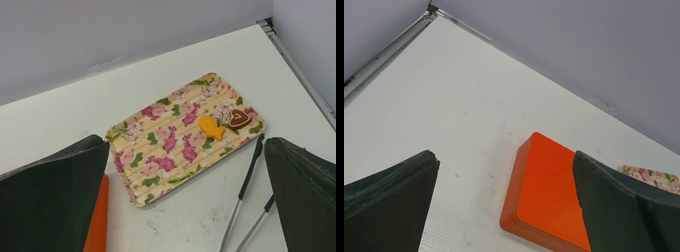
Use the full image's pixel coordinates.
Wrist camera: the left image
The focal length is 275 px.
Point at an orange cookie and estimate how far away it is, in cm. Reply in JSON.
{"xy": [211, 127], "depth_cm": 55.5}
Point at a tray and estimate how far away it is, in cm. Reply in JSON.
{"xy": [177, 137], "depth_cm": 57.2}
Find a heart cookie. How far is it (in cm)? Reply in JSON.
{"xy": [239, 118], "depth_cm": 55.9}
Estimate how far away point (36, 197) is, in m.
0.08
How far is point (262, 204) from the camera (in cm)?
45.1
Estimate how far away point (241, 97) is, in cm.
59.0
